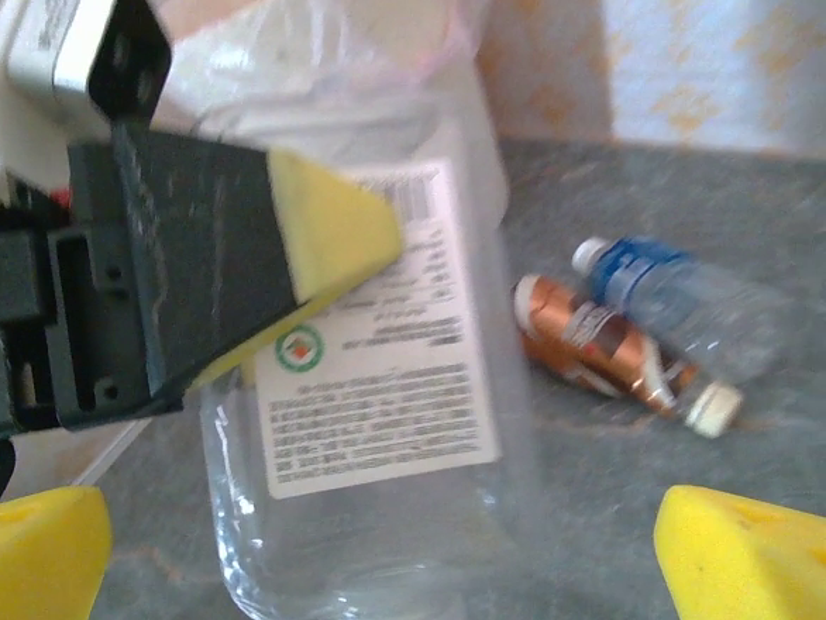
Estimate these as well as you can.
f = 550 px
the brown-labelled bottle at <601, 344> along-axis offset from the fingertips: 0.252 m
depth to the blue-labelled bottle at <678, 296>: 0.354 m
the blue-labelled bottle at <678, 296> offset from gripper (L/R): right 0.192 m
the brown-labelled bottle at <601, 344> left-right relation to gripper: right
